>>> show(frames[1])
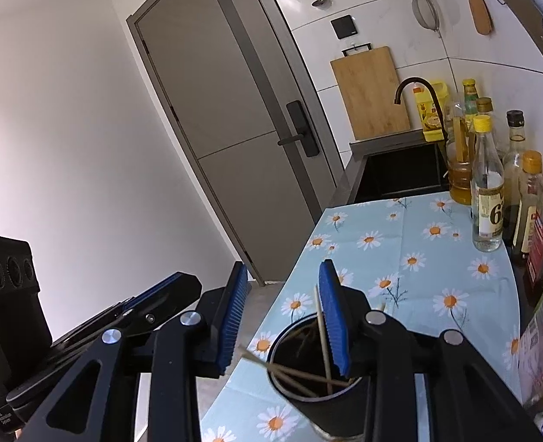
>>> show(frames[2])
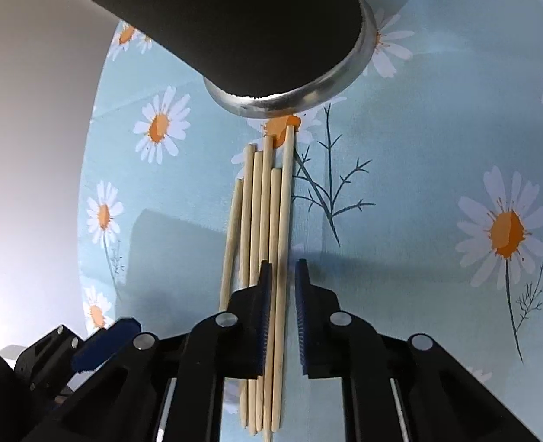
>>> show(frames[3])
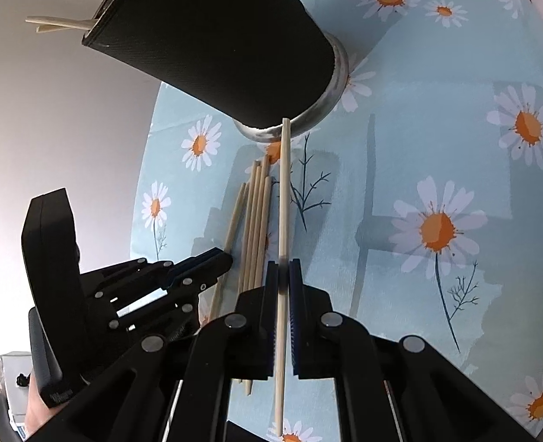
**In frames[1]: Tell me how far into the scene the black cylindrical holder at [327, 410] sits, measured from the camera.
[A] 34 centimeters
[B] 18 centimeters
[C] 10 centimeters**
B

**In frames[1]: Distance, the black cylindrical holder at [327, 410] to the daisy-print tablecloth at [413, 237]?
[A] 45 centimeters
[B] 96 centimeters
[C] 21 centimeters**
A

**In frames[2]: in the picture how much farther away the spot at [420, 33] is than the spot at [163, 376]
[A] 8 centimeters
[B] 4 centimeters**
B

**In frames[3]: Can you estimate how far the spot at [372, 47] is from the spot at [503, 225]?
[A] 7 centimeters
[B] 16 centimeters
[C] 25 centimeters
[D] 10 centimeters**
B

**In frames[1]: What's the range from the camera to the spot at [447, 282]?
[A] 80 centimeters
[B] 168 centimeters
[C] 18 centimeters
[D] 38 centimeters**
D

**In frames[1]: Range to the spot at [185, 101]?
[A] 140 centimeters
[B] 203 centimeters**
A

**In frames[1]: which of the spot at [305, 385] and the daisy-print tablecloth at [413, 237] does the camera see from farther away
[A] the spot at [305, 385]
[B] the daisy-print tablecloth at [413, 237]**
B

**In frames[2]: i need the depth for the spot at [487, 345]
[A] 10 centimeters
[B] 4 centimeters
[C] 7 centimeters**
A

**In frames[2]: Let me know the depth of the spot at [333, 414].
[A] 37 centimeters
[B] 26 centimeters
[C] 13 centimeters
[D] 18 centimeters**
C

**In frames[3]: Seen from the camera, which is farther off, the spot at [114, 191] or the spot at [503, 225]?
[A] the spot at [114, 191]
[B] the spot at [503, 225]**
A

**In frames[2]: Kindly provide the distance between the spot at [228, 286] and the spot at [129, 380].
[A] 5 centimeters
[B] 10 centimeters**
B

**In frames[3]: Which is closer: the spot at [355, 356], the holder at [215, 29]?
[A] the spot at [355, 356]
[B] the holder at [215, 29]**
A

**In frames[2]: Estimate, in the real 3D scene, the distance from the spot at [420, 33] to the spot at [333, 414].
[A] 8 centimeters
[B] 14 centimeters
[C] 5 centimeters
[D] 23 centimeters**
D

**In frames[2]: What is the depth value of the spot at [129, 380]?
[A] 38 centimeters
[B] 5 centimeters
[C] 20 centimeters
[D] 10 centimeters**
B

